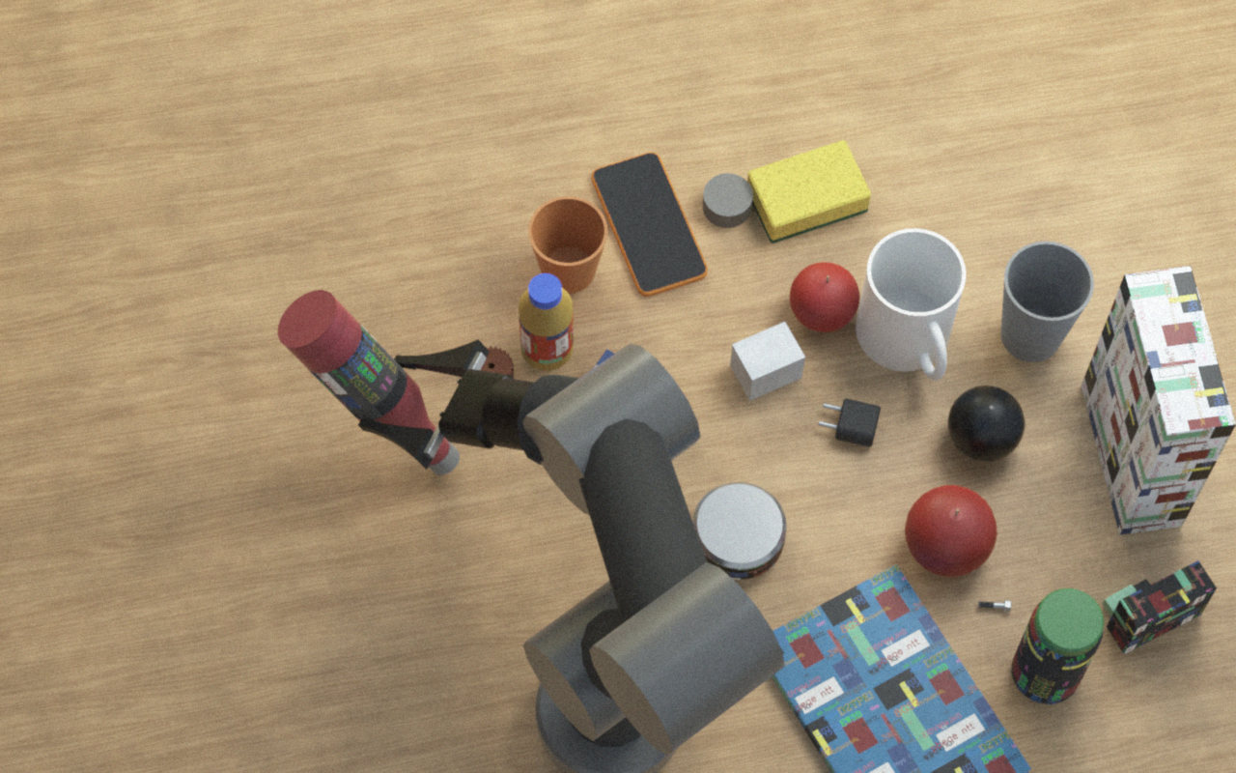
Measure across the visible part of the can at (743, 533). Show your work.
Actual span ~ 9.0 cm
Edges: (726, 483), (758, 575)
Span in pixels = sqrt((758 - 726)**2 + (575 - 483)**2) = 97 px
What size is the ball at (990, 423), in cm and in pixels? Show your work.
Actual span ~ 6.9 cm
Edges: (947, 423), (1024, 423)
Span in pixels = 1024 - 947 = 77 px
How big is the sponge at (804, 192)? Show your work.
Actual span ~ 10.8 cm
Edges: (755, 209), (860, 174)
Span in pixels = sqrt((860 - 755)**2 + (209 - 174)**2) = 111 px
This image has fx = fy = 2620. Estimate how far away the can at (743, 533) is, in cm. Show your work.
Distance = focal length * actual span / span in pixels = 2620 * 9.0 / 97 = 243.1 cm
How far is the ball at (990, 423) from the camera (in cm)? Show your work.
Distance = focal length * actual span / span in pixels = 2620 * 6.9 / 77 = 234.8 cm
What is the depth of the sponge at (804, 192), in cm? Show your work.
Distance = focal length * actual span / span in pixels = 2620 * 10.8 / 111 = 254.9 cm
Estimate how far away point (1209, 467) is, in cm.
227.9
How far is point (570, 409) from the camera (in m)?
2.120
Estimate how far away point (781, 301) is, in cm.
249.8
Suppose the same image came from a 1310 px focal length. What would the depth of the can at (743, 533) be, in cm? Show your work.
Distance = focal length * actual span / span in pixels = 1310 * 9.0 / 97 = 121.5 cm
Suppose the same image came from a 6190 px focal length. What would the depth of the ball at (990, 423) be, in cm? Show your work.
Distance = focal length * actual span / span in pixels = 6190 * 6.9 / 77 = 554.7 cm
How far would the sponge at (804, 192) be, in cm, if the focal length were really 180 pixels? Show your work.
Distance = focal length * actual span / span in pixels = 180 * 10.8 / 111 = 17.5 cm
